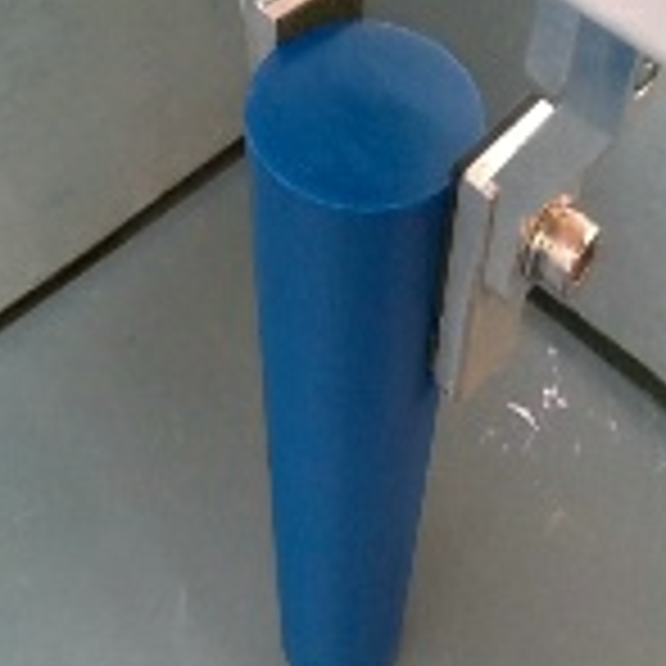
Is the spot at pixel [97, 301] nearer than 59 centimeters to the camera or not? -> yes
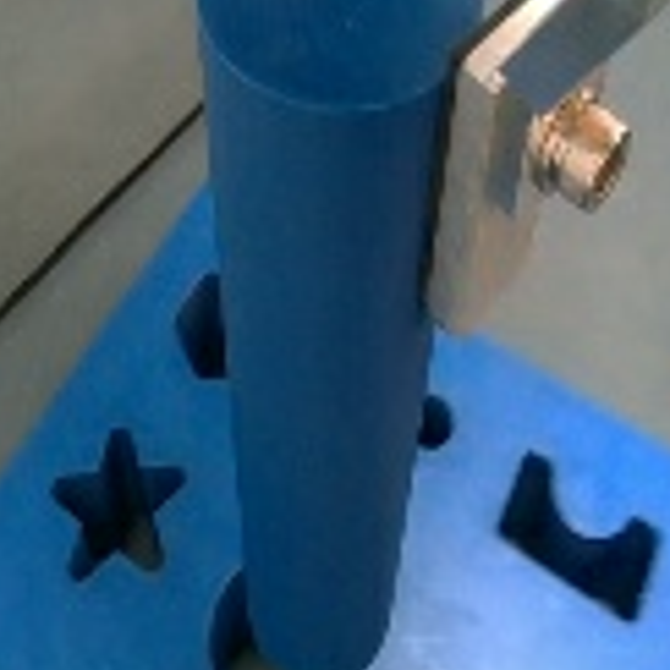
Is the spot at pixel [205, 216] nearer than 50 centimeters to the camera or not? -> yes
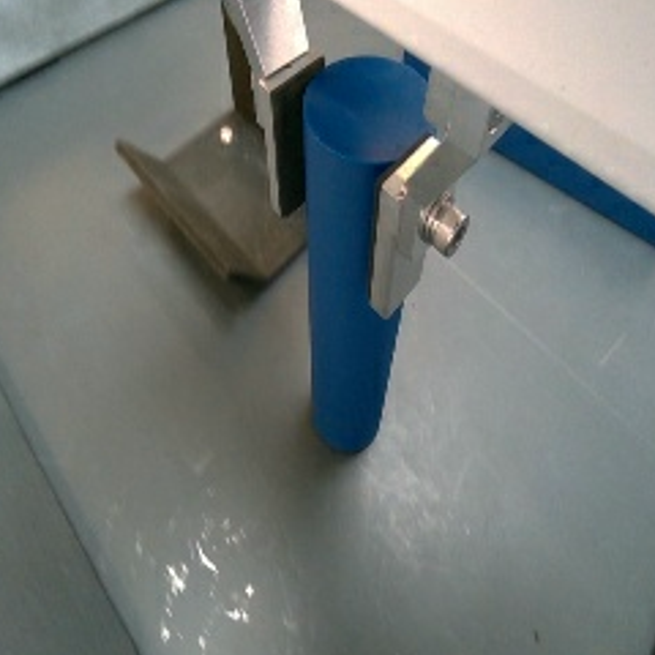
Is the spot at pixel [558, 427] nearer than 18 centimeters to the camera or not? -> no
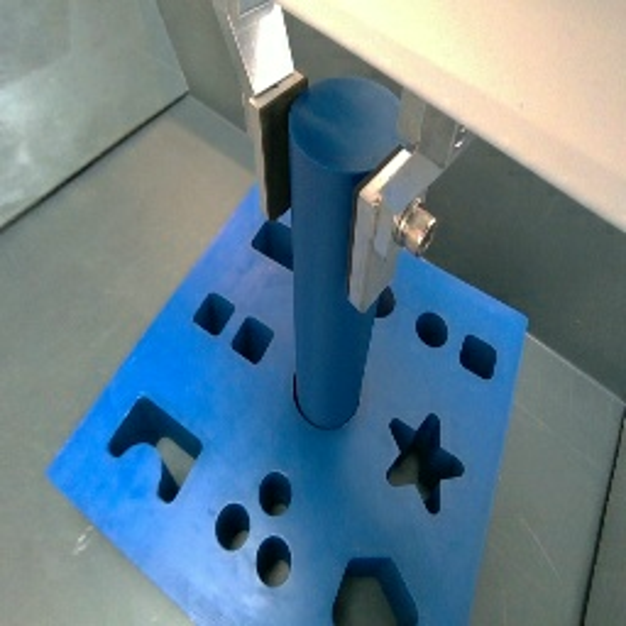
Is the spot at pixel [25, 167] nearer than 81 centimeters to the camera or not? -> yes
